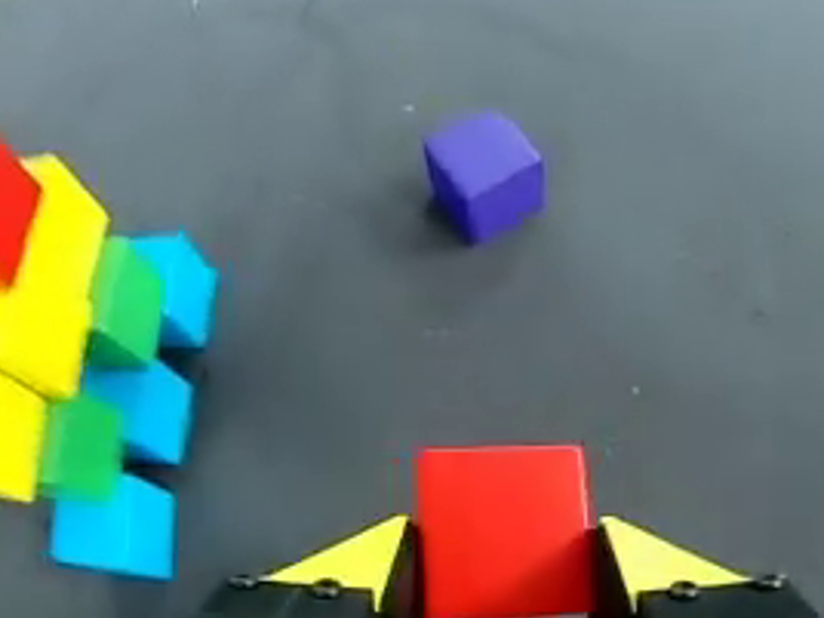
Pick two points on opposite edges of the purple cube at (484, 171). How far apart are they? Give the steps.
Real size ≈ 4.3 cm
Opposite edges: (459, 120), (512, 227)
Apparent size = sqrt((512 - 459)^2 + (227 - 120)^2) = 119 px
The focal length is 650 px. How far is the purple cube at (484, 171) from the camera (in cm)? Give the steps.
Depth = focal length * real size / apparent size = 650 * 4.3 / 119 = 23.5 cm
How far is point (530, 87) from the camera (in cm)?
27.3
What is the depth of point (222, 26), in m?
0.31
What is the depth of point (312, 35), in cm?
30.0
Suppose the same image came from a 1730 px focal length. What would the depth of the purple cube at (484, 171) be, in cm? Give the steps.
Depth = focal length * real size / apparent size = 1730 * 4.3 / 119 = 62.5 cm
